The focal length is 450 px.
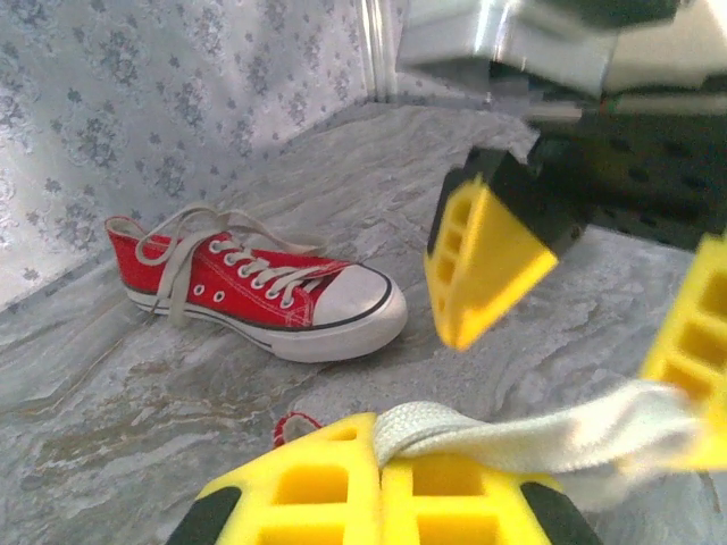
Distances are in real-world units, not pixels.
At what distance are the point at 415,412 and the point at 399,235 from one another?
352 millimetres

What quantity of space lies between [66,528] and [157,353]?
0.408ft

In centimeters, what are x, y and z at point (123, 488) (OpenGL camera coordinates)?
(-14.0, -12.3, -25.1)

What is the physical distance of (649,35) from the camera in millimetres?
97

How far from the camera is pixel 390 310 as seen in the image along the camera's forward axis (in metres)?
0.285

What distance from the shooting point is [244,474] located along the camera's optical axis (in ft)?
0.225

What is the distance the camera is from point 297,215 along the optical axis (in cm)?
47.6

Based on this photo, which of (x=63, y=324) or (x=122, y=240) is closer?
(x=122, y=240)

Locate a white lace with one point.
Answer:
(534, 436)

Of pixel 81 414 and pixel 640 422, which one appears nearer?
pixel 640 422

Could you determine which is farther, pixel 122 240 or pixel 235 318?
pixel 122 240

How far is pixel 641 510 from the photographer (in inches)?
8.23

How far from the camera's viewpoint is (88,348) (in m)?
0.350

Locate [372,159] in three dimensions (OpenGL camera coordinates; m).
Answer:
(0.004, 0.144, -0.567)

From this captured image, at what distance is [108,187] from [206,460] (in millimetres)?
332

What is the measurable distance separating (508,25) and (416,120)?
59.5cm

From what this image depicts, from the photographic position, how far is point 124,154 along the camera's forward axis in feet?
1.527

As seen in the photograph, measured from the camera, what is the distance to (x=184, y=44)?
0.494 meters
